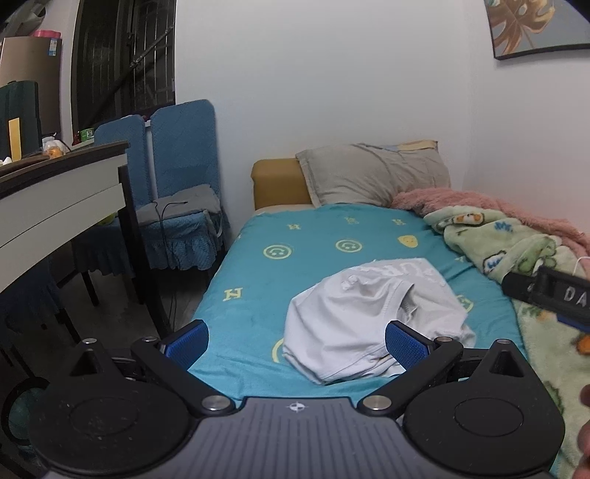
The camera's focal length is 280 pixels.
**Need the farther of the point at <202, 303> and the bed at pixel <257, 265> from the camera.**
the bed at pixel <257, 265>

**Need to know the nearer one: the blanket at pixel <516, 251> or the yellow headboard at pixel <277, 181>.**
the blanket

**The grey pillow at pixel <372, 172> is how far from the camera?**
110.5cm

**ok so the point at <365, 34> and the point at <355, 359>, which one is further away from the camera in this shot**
the point at <365, 34>

